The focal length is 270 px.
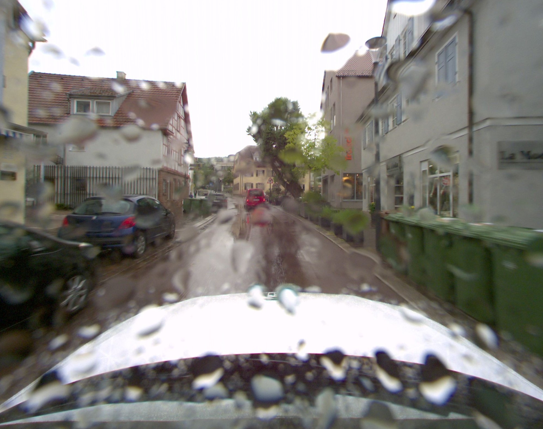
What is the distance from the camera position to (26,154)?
819cm

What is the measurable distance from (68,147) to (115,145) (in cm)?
288

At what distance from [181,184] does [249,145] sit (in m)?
43.7

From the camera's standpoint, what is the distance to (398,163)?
11.3 meters

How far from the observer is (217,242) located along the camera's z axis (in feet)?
26.9

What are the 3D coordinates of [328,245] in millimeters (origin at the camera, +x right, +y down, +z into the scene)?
(1585, 838, 7484)

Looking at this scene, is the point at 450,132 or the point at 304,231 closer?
the point at 450,132

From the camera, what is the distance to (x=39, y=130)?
25.9 ft

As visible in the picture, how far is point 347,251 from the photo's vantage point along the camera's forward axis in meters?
6.74

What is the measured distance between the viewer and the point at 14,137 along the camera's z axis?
7.31 meters

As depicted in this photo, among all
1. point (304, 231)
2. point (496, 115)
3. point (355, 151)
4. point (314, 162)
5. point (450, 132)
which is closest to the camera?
point (496, 115)

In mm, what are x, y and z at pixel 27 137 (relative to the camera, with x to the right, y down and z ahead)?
(-7247, -2249, 7682)

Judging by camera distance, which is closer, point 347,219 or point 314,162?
point 347,219

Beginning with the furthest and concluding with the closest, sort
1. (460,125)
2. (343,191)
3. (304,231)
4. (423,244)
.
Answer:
(343,191) → (304,231) → (460,125) → (423,244)

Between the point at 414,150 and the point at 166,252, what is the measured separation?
922 centimetres

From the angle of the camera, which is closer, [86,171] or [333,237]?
[333,237]

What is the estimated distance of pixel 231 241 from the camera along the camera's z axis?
8311 millimetres

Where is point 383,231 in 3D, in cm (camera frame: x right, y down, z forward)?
(233, 33, 559)

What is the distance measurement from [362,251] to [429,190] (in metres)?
4.45

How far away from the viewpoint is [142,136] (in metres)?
18.0

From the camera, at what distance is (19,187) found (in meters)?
8.06

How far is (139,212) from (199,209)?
1248 centimetres

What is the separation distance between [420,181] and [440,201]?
1108 mm
